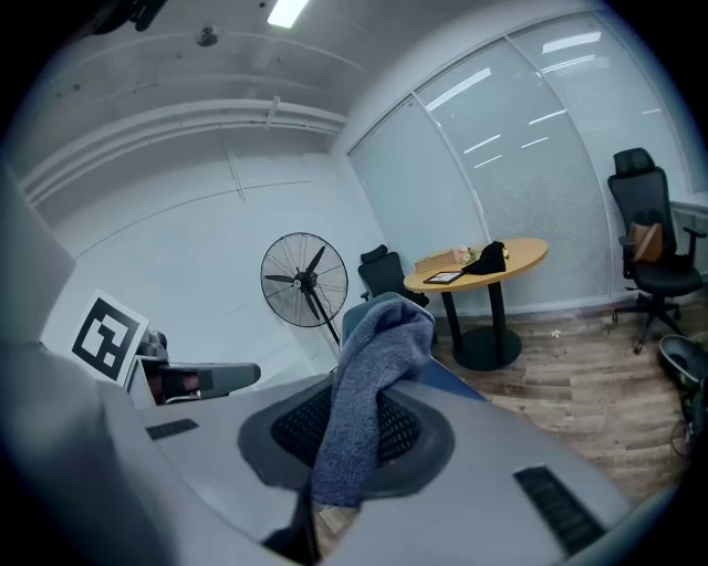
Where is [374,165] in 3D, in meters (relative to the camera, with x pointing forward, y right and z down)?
(1.665, 0.251, -1.413)

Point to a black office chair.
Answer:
[662, 281]

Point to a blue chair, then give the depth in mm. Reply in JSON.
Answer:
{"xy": [455, 384], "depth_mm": 557}

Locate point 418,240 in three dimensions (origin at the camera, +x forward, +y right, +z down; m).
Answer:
(1.695, 0.710, -0.513)

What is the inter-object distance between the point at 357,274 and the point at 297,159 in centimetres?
160.5

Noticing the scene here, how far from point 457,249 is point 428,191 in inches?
30.87

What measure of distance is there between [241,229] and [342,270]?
993 mm

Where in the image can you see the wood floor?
(576,388)

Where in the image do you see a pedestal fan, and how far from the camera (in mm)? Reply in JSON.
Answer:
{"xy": [305, 283], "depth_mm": 1286}

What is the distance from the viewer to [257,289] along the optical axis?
1315 mm

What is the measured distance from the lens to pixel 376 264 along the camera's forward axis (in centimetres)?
195.1

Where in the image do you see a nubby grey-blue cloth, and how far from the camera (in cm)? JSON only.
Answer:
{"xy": [371, 375], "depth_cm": 8.9}

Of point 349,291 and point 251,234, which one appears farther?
point 349,291

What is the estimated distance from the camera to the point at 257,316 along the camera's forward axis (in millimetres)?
1281

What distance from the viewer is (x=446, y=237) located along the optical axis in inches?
58.12

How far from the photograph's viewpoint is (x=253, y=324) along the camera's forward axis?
1.256m

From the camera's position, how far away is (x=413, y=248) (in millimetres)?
1778

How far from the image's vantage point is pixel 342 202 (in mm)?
1964

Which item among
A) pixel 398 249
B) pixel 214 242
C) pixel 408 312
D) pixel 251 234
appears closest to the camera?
pixel 408 312

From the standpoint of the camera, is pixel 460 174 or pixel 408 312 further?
pixel 460 174

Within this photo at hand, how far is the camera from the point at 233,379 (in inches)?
5.79

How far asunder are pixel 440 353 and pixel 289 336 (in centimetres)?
123.7
